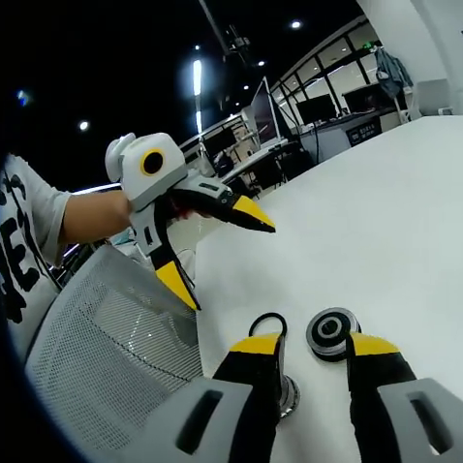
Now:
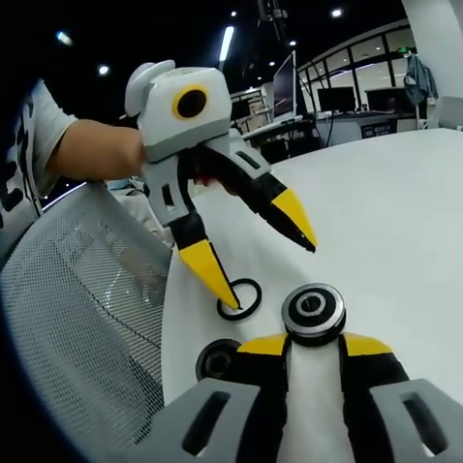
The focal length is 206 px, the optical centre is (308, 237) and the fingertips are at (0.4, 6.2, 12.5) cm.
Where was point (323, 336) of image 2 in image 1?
[343, 352]
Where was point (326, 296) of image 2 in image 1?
[342, 319]
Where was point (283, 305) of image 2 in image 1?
[306, 331]
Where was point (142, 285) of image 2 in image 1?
[175, 332]
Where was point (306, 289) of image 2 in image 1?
[324, 314]
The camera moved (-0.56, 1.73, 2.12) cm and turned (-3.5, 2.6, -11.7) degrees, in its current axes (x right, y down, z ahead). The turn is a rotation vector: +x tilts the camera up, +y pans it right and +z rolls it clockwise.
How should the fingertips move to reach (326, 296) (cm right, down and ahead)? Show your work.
Same point in image 1: (342, 319)
Lens distortion: too large to triangulate
Depth ≈ 13.1 cm
Right of the camera ≈ 1.2 cm
Down from the camera ≈ 3.9 cm
From the fingertips = (right, down, depth) - fingertips = (1.2, 3.9, 13.1) - (0.4, 6.2, 12.5) = (0.8, -2.3, 0.6) cm
Between the fingers? no
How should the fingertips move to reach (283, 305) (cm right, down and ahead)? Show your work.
Same point in image 1: (306, 331)
Lens distortion: small
With the camera's turn undone = (306, 331) rotated by (3.5, -2.6, 11.7) degrees = (280, 313)
Parallax in y = 313 - 305 = 8 px, too small to triangulate
Depth ≈ 13.5 cm
Right of the camera ≈ -1.7 cm
Down from the camera ≈ 4.6 cm
From the fingertips = (right, down, depth) - fingertips = (-1.7, 4.6, 13.5) - (0.4, 6.2, 12.5) = (-2.1, -1.6, 1.0) cm
Between the fingers? maybe
